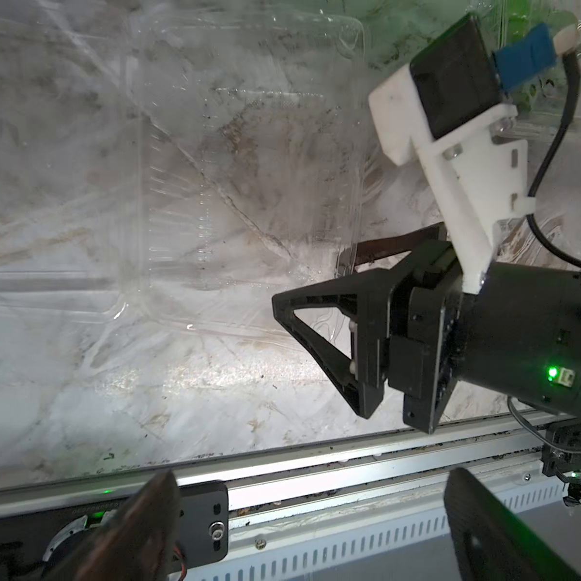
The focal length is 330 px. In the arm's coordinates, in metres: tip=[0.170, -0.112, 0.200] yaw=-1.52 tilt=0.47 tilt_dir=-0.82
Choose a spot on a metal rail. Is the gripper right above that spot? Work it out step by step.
Metal rail: at (308, 468)
Going straight down, the gripper lands at: (231, 325)
Offset right in the image ~ 0.069 m
Offset up in the image ~ -0.143 m
Image right, in the arm's axes = (cos(yaw), sin(yaw)) = (cos(-1.52), sin(-1.52)) = (0.051, -0.999)
Image up, in the arm's axes = (-sin(yaw), cos(yaw)) = (0.999, 0.051)
Move = offset right * image right + offset up * image up = 0.069 * (0.051, -0.999) + (-0.143) * (0.999, 0.051) = (-0.139, -0.076) m
Target = tip + move = (0.170, -0.112) + (-0.139, -0.076) = (0.031, -0.188) m
Distance to move = sqrt((-0.139)**2 + (-0.076)**2) = 0.158 m
Lined up (within 0.02 m)? 0.158 >= 0.02, so no
